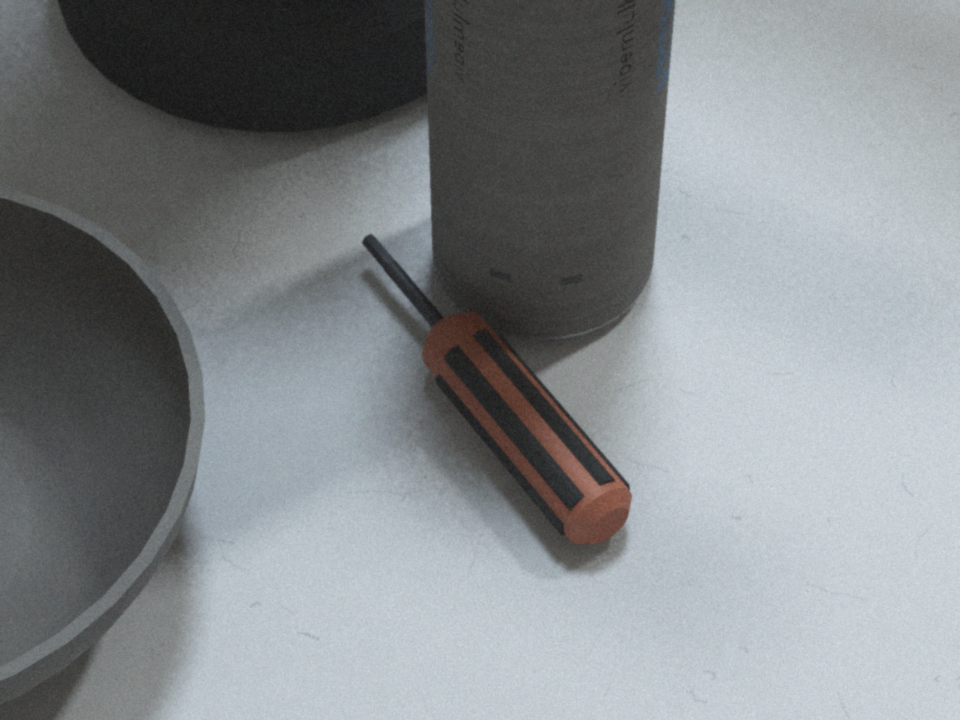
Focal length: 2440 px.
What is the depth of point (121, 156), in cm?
60.9
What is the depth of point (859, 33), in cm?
63.4
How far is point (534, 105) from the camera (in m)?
0.506
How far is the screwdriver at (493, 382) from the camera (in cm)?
54.2
